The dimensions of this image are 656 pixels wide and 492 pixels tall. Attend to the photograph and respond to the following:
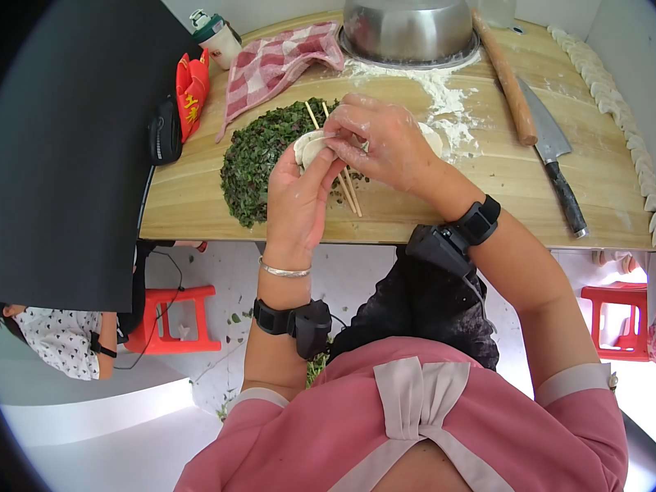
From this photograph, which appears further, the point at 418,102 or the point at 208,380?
the point at 208,380

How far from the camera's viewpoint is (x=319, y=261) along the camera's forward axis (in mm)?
1080

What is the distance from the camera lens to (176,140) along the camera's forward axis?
17.29 inches

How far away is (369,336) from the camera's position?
447 mm

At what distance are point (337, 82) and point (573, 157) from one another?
41.9 centimetres

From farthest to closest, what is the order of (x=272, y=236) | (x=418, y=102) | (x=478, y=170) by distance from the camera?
(x=418, y=102)
(x=478, y=170)
(x=272, y=236)

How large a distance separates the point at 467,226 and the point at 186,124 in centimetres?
52.7

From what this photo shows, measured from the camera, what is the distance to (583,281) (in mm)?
689

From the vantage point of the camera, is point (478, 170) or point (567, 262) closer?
point (478, 170)

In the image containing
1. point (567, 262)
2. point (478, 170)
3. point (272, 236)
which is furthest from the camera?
point (567, 262)

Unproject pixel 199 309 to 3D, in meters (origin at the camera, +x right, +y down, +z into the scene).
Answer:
(-0.617, 0.299, 1.070)

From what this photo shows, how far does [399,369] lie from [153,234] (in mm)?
520

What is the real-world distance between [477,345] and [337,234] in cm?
32.0

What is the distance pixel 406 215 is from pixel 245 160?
0.238 m

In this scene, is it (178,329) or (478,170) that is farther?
(178,329)

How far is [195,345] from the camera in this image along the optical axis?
3.333ft

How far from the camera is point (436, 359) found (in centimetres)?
31.5

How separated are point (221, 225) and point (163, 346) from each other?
81.1cm

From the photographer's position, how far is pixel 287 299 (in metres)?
0.274

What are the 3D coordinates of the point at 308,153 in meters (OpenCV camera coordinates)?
(-0.022, -0.098, 0.256)

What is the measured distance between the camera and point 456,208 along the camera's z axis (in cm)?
22.0

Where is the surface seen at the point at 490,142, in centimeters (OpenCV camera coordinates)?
(23.0, -15.1, 28.6)

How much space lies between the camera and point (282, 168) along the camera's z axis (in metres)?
0.260
